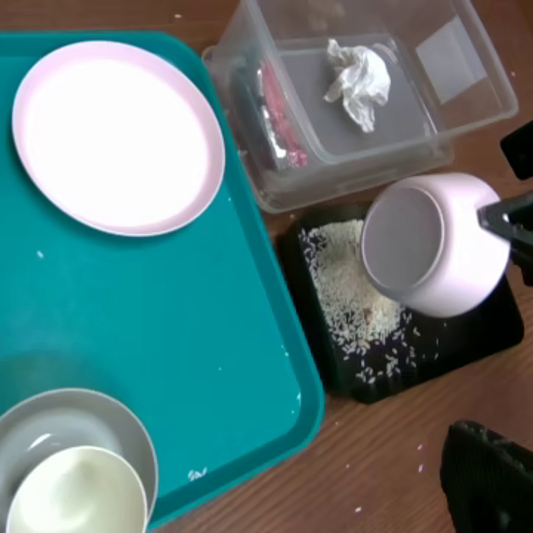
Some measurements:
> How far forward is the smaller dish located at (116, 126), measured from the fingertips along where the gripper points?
The smaller dish located at (116, 126) is 37.1 cm ahead.
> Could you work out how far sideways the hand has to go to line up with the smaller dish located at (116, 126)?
Around 8.8 cm to the left.
